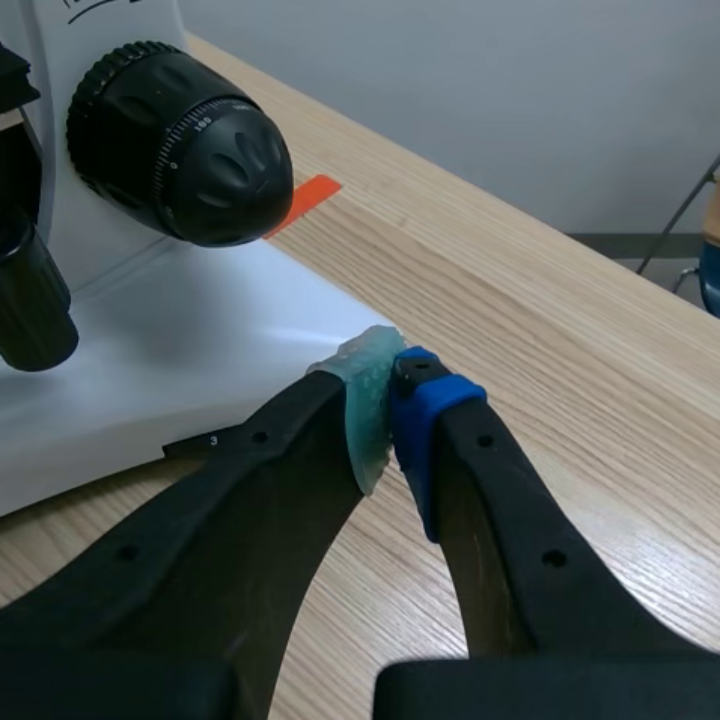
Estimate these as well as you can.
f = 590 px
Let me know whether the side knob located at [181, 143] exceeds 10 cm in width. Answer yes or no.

No.

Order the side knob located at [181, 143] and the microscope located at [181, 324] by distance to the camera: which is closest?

Pretty sure it's the side knob.

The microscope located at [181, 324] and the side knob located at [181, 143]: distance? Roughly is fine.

Just about 9 cm.

